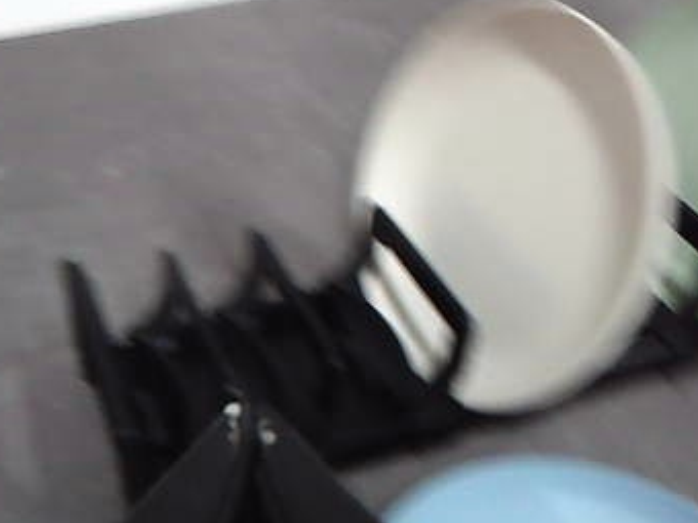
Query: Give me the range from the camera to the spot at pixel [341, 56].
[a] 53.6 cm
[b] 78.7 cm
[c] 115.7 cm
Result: b
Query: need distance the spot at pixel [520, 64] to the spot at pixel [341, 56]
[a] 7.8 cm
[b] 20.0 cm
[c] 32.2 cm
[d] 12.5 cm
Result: c
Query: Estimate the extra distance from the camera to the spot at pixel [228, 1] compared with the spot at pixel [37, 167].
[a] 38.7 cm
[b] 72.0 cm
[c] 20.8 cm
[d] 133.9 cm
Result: c
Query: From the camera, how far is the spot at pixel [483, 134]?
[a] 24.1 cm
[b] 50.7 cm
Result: b
